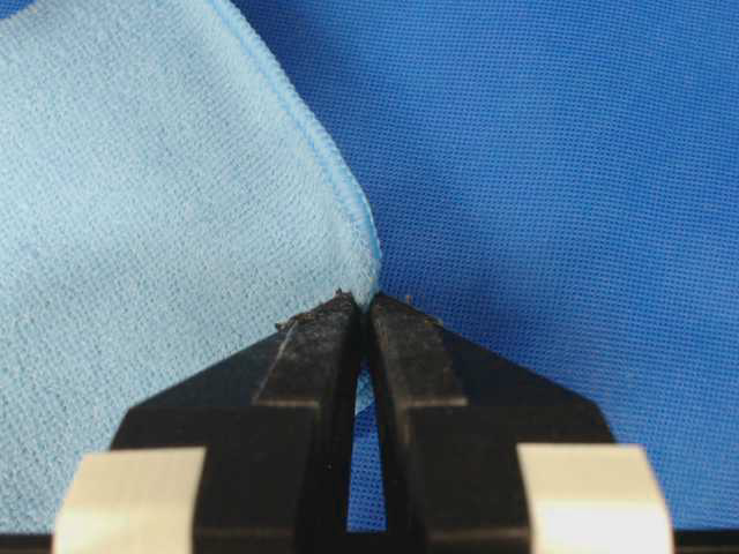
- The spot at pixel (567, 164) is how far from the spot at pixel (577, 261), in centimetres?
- Roughly 2.4cm in a straight line.
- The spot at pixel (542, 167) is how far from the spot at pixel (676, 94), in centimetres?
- Roughly 3.9cm in a straight line.
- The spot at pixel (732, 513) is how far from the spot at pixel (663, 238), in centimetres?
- Roughly 6.3cm in a straight line.
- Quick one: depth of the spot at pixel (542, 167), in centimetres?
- Its depth is about 18.0cm.
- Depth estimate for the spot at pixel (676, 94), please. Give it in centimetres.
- Close to 18.4cm.
